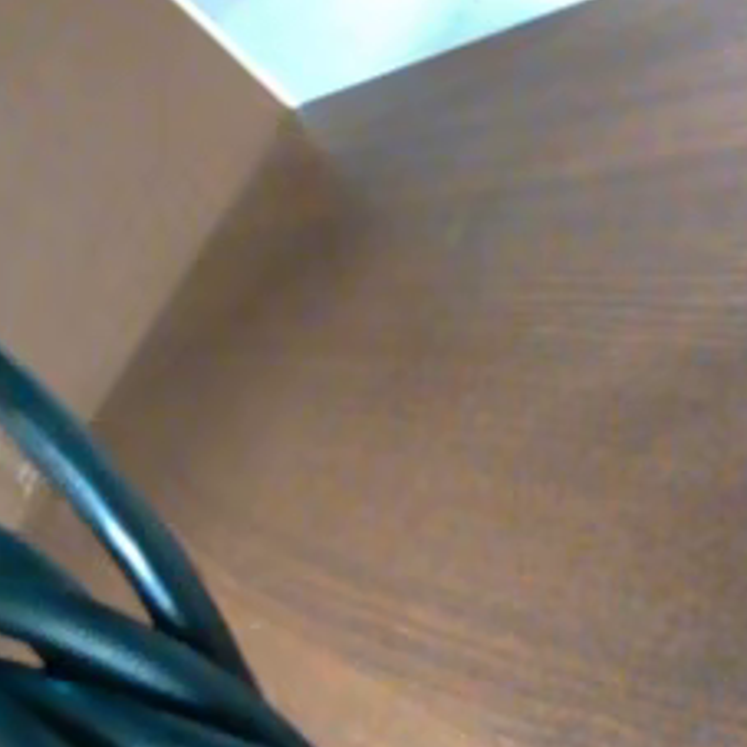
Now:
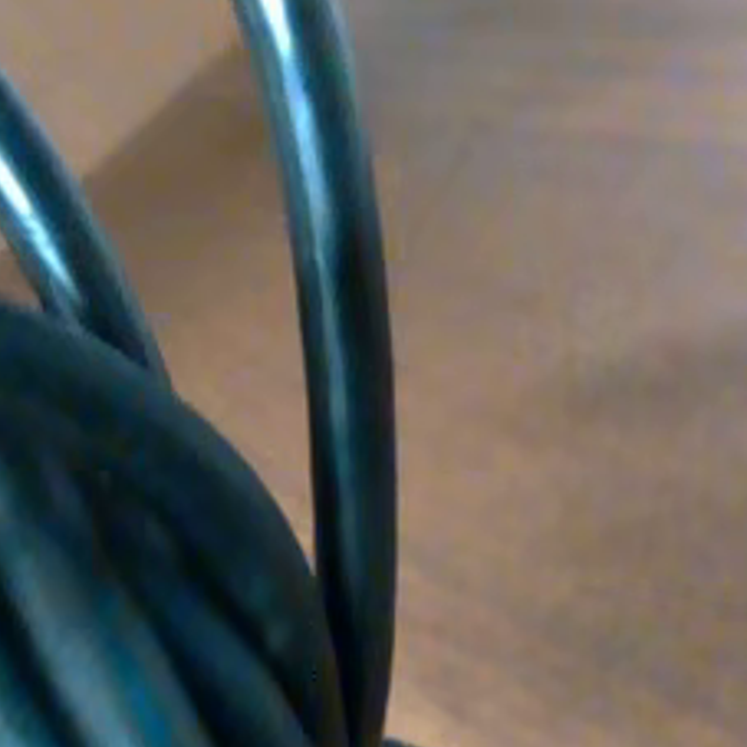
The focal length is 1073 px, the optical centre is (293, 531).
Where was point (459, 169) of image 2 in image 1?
[474, 241]
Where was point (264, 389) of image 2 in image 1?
[340, 498]
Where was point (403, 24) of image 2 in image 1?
[397, 119]
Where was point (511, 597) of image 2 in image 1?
[606, 642]
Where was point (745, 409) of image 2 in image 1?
out of view
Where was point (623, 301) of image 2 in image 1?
[651, 327]
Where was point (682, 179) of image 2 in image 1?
[682, 196]
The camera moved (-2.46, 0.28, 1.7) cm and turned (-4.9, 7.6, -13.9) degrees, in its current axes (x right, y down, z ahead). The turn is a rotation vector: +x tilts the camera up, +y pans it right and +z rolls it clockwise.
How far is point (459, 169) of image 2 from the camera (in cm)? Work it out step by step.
Same point in image 1: (474, 241)
Lens distortion: small
Corrected for the turn = (474, 241) rotated by (4.9, -7.6, 13.9) degrees = (410, 183)
Disparity in x = 410 - 459 = -49 px
Pixels from centre = 410 - 293 = 117 px
Depth = (focal length · move right - pixels from centre · move ahead) / disparity = (1073 · (-2.46) - 117 · 1.7) / (-49) = (-2639.58 - 198.9) / (-49) = -2838.48 / (-49) = 57.9 cm
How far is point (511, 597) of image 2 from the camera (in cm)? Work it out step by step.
Same point in image 1: (606, 642)
Lens distortion: small
Corrected for the turn = (606, 642) rotated by (4.9, -7.6, 13.9) degrees = (433, 601)
Disparity in x = 433 - 511 = -78 px
Pixels from centre = 433 - 293 = 140 px
Depth = (focal length · move right - pixels from centre · move ahead) / disparity = (1073 · (-2.46) - 140 · 1.7) / (-78) = (-2639.58 - 238) / (-78) = -2877.58 / (-78) = 36.9 cm
